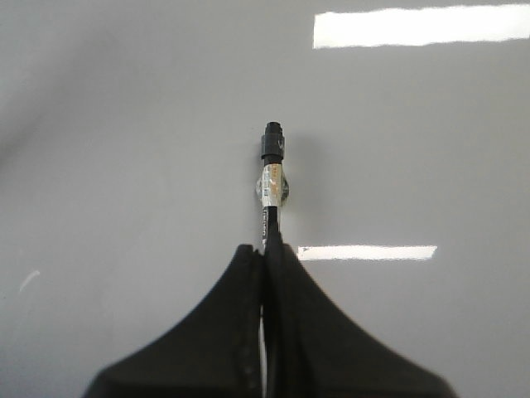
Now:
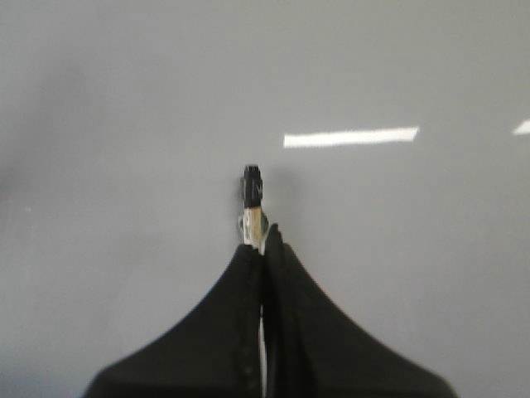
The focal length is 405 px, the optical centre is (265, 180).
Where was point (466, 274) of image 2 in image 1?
[516, 256]
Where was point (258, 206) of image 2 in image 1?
[279, 165]
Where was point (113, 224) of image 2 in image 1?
[124, 185]
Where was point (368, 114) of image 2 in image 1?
[392, 85]
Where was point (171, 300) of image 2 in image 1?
[176, 272]
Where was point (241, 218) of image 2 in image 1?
[260, 180]
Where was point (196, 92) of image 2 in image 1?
[222, 63]
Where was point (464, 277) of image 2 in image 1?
[514, 258]
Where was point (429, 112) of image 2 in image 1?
[454, 85]
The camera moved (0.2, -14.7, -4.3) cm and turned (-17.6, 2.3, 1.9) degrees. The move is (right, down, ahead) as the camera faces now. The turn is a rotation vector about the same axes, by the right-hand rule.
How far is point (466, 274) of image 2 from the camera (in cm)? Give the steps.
In image 1: (516, 256)
Lens distortion: small
Corrected for the turn = (516, 256) rotated by (17.6, -2.3, -1.9) degrees = (493, 122)
Parallax in y = 122 - 274 = -152 px
Pixels from centre = 122 - 180 = -58 px
Depth = (focal length * move down - pixels from centre * move ahead) / parallax = (405 * (-14.7) - (-58) * (-4.3)) / (-152) = (-5953.5 - 249.4) / (-152) = -6202.9 / (-152) = 40.8 cm
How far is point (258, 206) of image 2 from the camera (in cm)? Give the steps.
In image 1: (279, 165)
Lens distortion: small
Corrected for the turn = (279, 165) rotated by (17.6, -2.3, -1.9) degrees = (260, 35)
Parallax in y = 35 - 206 = -171 px
Pixels from centre = 35 - 180 = -145 px
Depth = (focal length * move down - pixels from centre * move ahead) / parallax = (405 * (-14.7) - (-145) * (-4.3)) / (-171) = (-5953.5 - 623.5) / (-171) = -6577 / (-171) = 38.5 cm
